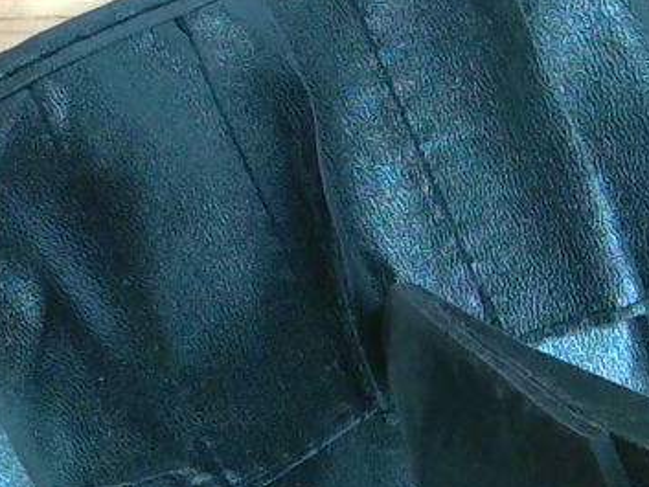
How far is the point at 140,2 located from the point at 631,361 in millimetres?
116

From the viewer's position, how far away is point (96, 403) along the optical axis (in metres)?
0.147

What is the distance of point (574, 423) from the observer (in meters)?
0.090

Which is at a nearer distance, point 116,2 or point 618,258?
point 116,2

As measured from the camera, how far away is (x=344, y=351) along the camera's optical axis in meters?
0.156

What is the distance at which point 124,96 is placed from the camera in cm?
13.8

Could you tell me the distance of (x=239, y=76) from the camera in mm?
143

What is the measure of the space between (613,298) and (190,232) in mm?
79

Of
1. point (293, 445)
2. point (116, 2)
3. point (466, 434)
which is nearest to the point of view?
point (466, 434)

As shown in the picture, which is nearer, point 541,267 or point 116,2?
point 116,2

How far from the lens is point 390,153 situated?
15.0cm

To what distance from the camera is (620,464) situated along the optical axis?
0.081 meters

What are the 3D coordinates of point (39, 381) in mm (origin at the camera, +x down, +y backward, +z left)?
(26, -144, 54)

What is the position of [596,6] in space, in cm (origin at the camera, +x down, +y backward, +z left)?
(-4.2, -14.9, -4.6)

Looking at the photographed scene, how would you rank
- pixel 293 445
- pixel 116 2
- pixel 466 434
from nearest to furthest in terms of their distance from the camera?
pixel 466 434 < pixel 116 2 < pixel 293 445

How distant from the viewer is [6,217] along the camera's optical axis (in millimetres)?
136

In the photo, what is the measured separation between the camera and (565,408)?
94mm

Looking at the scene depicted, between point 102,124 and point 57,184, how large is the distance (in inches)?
0.54

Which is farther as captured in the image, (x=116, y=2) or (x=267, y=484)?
(x=267, y=484)

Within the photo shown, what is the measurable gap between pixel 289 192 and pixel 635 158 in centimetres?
6.2

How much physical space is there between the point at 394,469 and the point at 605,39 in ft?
0.294

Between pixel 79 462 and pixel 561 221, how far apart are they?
3.94 inches

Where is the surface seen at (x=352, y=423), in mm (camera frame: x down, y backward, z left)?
(35, -161, -4)
